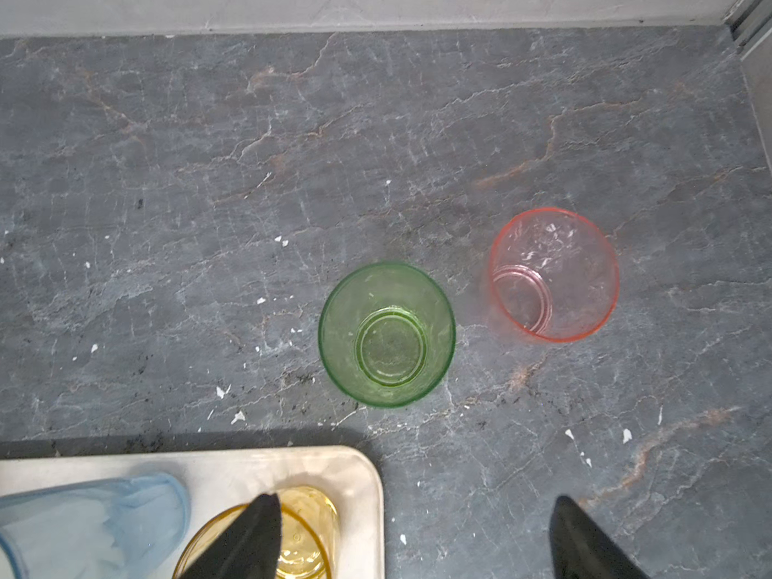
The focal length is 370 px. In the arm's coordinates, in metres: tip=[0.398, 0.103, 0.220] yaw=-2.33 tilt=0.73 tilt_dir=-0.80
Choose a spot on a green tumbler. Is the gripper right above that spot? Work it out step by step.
Green tumbler: pixel (389, 326)
Going straight down, the gripper lands at: (411, 441)
Offset right in the image: about -0.020 m
Offset up in the image: about 0.088 m
Image right, in the arm's axes = (cos(yaw), sin(yaw)) = (cos(-2.33), sin(-2.33)) = (-0.688, -0.725)
Image up, in the arm's axes = (-sin(yaw), cos(yaw)) = (0.725, -0.688)
Move = offset right * image right + offset up * image up = -0.020 * (-0.688, -0.725) + 0.088 * (0.725, -0.688) = (0.078, -0.046) m
Target = tip + move = (0.398, 0.103) + (0.078, -0.046) = (0.476, 0.057) m
Distance to move = sqrt(0.078^2 + (-0.046)^2) = 0.091 m
Lined up (within 0.02 m)? 0.091 >= 0.02, so no
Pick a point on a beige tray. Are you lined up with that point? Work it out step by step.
Beige tray: pixel (223, 477)
Going straight down, the gripper lands at: (411, 441)
Offset right in the image: about -0.143 m
Offset up in the image: about -0.025 m
Image right, in the arm's axes = (cos(yaw), sin(yaw)) = (cos(-2.33), sin(-2.33)) = (-0.688, -0.725)
Image up, in the arm's axes = (-sin(yaw), cos(yaw)) = (0.725, -0.688)
Move = offset right * image right + offset up * image up = -0.143 * (-0.688, -0.725) + (-0.025) * (0.725, -0.688) = (0.080, 0.121) m
Target = tip + move = (0.398, 0.103) + (0.080, 0.121) = (0.478, 0.224) m
Distance to move = sqrt(0.080^2 + 0.121^2) = 0.145 m
Lined up (within 0.02 m)? 0.145 >= 0.02, so no
